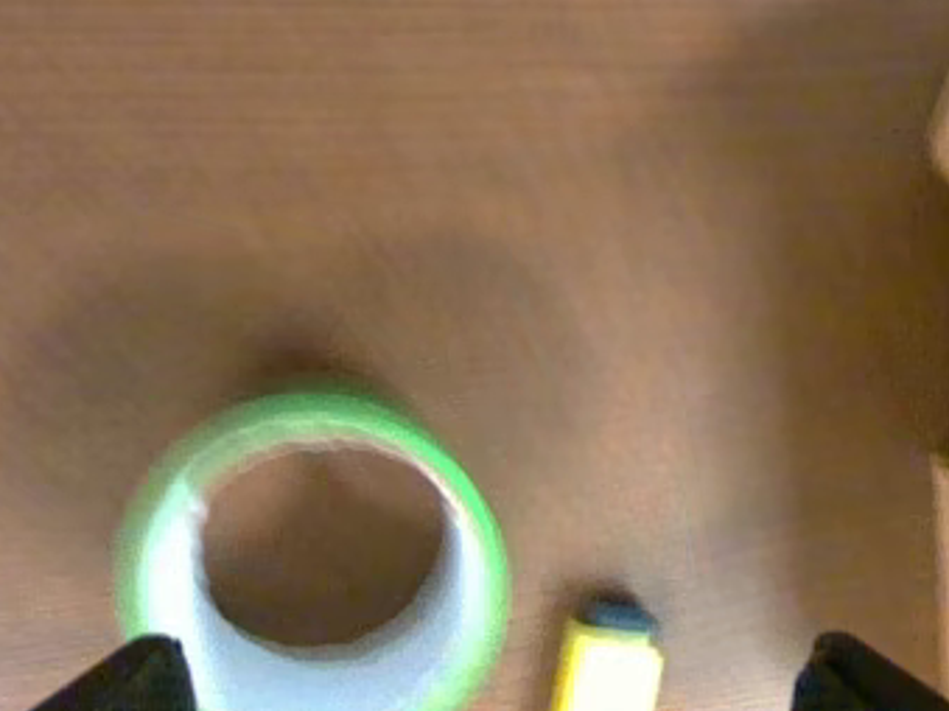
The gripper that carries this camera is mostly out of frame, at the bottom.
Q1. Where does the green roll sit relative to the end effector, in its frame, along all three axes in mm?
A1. left 53 / down 114 / forward 102

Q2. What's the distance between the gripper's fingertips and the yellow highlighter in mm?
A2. 190

